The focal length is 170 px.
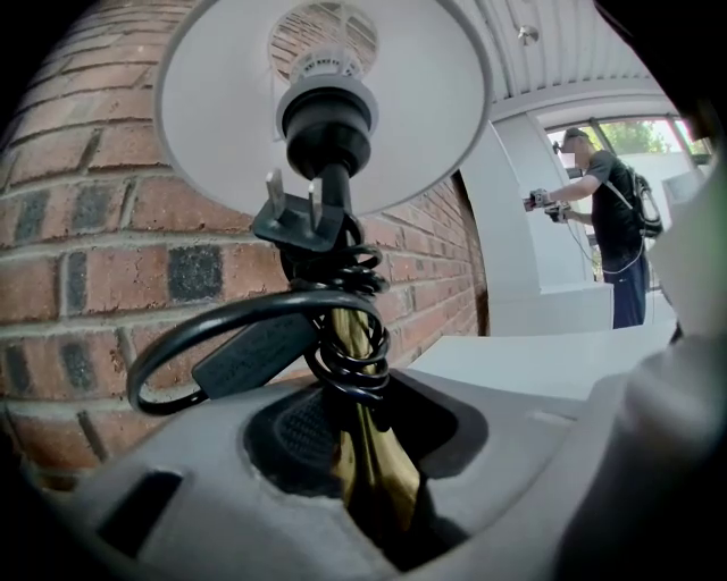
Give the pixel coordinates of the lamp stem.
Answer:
[366,455]

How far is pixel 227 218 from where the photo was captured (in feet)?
0.385

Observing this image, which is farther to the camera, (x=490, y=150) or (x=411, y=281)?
(x=490, y=150)

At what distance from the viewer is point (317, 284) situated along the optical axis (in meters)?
0.074

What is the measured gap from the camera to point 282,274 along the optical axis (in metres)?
0.151

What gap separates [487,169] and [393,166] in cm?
92.7

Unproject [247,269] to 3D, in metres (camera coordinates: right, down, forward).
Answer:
(-0.100, -0.016, 0.128)

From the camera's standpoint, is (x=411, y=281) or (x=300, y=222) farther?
(x=411, y=281)

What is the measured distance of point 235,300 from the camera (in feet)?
0.393

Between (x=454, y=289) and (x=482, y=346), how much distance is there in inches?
10.78

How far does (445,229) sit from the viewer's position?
540mm

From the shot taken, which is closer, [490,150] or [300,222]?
[300,222]

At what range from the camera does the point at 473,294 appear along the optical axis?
765 mm

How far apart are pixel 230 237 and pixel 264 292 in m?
0.055

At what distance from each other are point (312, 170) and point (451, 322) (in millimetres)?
514

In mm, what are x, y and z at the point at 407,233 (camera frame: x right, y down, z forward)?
(85, -113, 332)

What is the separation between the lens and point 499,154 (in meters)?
0.588

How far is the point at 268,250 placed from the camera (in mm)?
143
